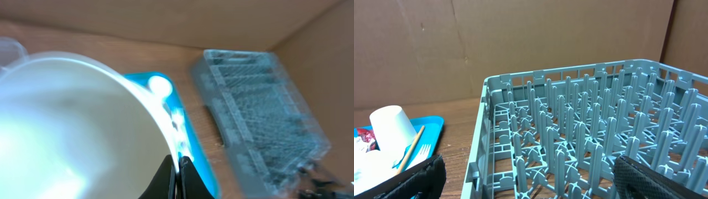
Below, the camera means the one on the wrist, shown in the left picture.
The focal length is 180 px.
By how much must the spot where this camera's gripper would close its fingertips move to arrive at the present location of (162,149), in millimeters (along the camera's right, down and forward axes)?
(-9, -2, 22)

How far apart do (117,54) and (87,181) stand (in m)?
0.47

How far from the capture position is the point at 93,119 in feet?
0.41

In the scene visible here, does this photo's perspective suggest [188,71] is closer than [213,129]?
No

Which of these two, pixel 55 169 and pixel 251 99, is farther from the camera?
pixel 251 99

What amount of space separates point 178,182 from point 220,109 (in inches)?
21.01

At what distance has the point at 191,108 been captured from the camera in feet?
1.94

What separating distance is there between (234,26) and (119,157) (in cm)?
70.8

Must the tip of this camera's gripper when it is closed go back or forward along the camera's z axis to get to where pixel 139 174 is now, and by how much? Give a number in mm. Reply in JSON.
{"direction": "forward", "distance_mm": 26}

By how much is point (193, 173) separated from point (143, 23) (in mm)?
548

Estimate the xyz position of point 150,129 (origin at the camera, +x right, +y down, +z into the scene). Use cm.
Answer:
(-1.8, 1.9, 11.9)

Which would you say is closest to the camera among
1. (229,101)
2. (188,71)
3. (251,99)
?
(229,101)

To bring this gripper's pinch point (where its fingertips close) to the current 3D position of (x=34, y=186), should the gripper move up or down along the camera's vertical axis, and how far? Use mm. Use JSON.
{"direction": "down", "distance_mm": 21}

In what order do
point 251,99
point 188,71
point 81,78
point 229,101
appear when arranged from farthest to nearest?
point 251,99 → point 188,71 → point 229,101 → point 81,78

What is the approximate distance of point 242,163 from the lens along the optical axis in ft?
1.80

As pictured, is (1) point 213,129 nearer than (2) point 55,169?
No

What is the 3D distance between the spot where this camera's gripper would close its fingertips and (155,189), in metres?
0.04

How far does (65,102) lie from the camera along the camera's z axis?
0.12 metres

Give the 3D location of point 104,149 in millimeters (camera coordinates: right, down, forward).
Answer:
(-52, 35, 127)

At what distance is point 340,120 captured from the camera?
0.80m

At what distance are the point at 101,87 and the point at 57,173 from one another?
0.07m

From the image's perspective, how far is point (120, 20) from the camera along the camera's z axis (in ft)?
1.66

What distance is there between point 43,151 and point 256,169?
0.54 metres

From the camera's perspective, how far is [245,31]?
0.76 meters

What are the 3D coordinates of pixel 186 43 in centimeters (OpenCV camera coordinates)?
(3.6, -22.3, 71.1)

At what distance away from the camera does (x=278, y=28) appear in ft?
2.66

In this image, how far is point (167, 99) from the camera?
548mm
